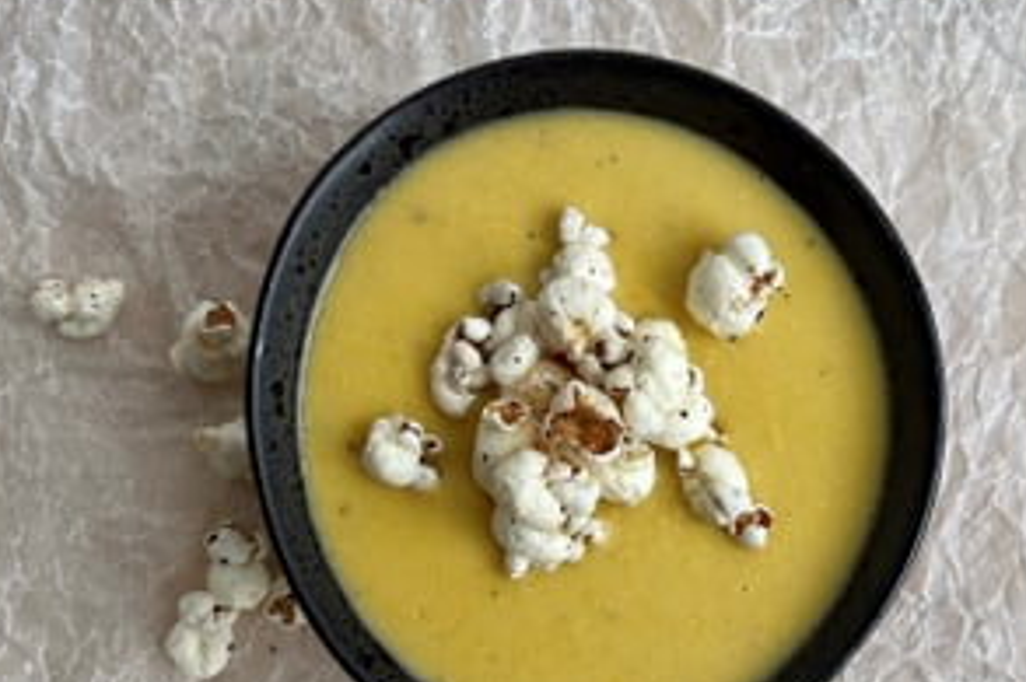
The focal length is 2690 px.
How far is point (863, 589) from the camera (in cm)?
59.4
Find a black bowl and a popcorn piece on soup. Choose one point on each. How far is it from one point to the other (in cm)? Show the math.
Black bowl: at (730, 131), depth ≈ 60.3 cm
Popcorn piece on soup: at (663, 389), depth ≈ 57.8 cm
Gap in the image plane ≈ 6.1 cm
Depth gap = 60.3 − 57.8 = 2.5 cm
Straight-line distance = √(gap in the image plane² + depth gap²) = √(6.1² + 2.5²) = 6.6 cm
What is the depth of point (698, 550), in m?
0.59
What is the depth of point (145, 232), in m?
0.65
